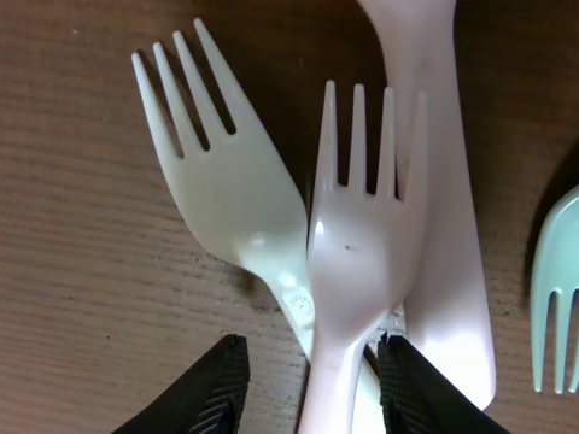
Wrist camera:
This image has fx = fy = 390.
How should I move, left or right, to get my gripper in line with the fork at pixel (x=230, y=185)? Left.
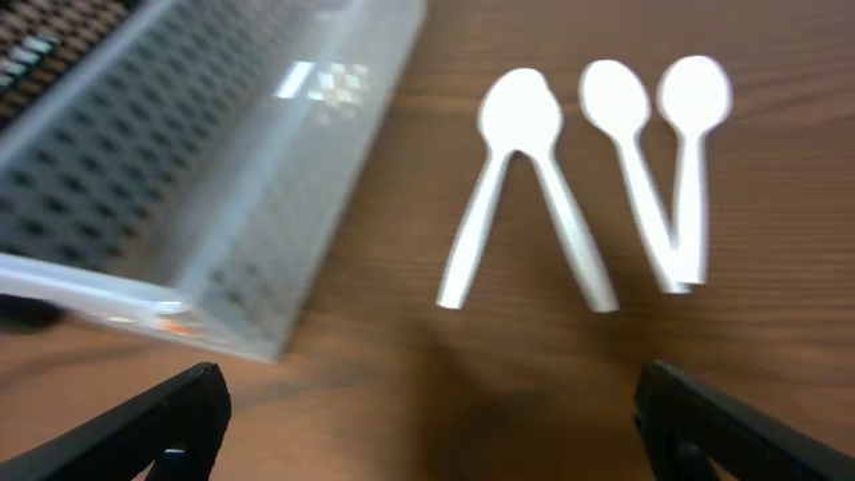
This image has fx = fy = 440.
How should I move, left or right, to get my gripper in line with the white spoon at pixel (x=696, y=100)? Right.
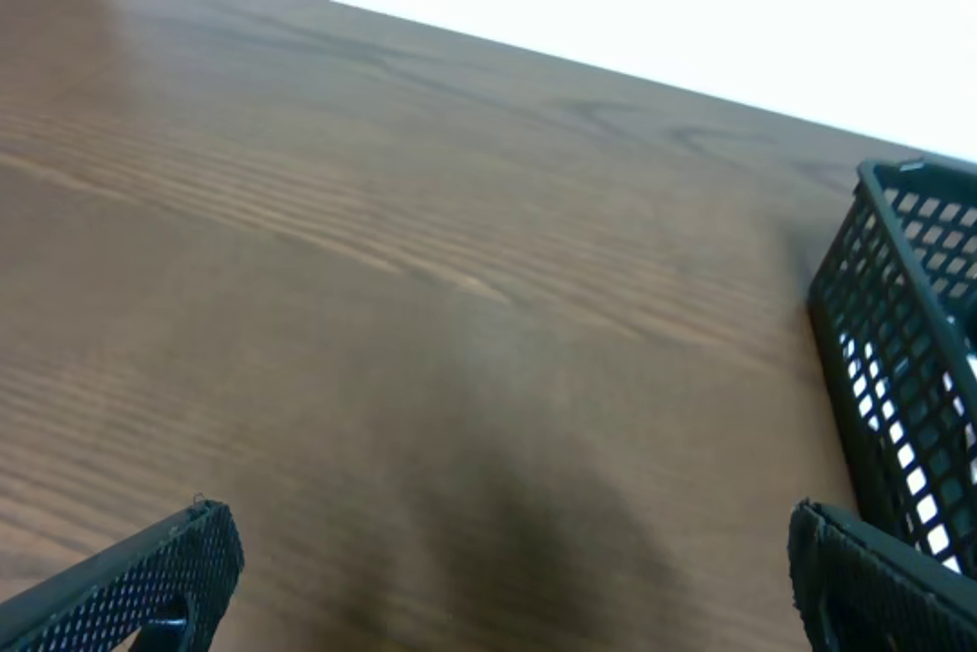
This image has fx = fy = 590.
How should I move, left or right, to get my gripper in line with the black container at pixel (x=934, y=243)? Right.
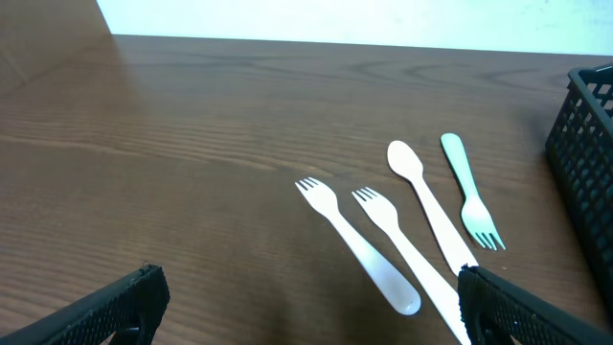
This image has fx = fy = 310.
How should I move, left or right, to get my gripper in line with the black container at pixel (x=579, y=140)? Right.
